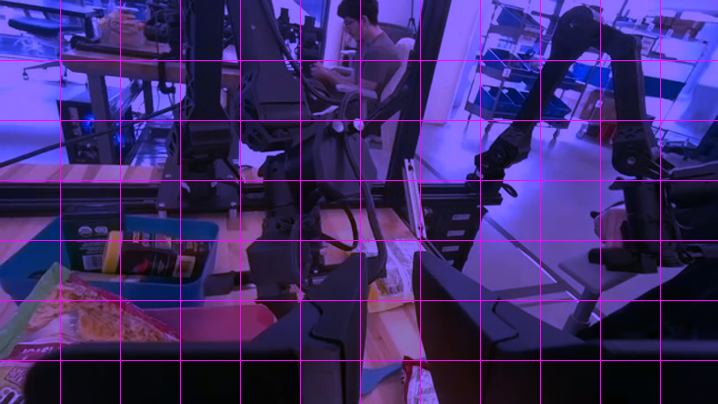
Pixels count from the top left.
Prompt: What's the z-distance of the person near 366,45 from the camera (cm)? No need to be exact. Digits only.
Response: 217

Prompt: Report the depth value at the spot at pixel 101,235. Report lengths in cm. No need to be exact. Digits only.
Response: 42

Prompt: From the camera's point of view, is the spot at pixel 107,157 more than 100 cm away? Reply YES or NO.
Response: YES

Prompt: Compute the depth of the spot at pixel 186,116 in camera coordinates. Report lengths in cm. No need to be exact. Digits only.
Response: 52

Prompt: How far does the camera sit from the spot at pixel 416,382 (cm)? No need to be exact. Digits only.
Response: 35

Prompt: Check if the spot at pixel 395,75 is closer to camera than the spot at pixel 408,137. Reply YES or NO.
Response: NO

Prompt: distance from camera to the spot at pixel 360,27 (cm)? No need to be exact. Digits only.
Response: 216

